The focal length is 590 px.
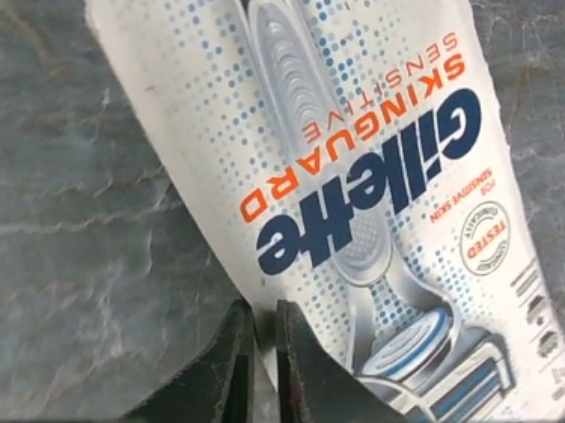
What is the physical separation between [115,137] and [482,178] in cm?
11.0

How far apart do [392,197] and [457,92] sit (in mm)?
37

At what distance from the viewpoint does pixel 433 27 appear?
16.5 cm

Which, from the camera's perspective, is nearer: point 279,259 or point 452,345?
point 279,259

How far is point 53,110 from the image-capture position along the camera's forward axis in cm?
15.8

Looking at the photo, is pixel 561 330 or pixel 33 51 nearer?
pixel 33 51

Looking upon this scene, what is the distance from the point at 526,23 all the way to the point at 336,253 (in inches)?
4.69

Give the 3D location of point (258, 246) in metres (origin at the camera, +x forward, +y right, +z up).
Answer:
(0.151, -0.006, -0.009)

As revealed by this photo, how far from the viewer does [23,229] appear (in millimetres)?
157

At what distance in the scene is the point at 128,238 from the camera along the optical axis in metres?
0.167

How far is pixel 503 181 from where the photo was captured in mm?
187

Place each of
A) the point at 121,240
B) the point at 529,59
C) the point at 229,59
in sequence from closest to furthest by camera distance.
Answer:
the point at 229,59, the point at 121,240, the point at 529,59

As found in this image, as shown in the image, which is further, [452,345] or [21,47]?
[452,345]

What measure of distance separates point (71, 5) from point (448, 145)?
0.368ft

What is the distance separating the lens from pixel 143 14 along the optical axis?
0.134 metres

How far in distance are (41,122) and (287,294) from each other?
80 millimetres

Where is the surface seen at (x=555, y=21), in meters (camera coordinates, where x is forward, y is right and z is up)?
(0.218, 0.100, 0.069)

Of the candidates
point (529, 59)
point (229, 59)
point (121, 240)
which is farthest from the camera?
point (529, 59)

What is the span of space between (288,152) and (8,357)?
0.094 metres

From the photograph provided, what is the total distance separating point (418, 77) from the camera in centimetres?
16.6

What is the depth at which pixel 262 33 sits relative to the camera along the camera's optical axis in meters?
0.143

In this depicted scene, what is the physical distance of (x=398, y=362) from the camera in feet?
0.579

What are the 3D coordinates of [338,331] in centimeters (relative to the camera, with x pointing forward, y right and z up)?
(16.6, 1.6, -3.4)
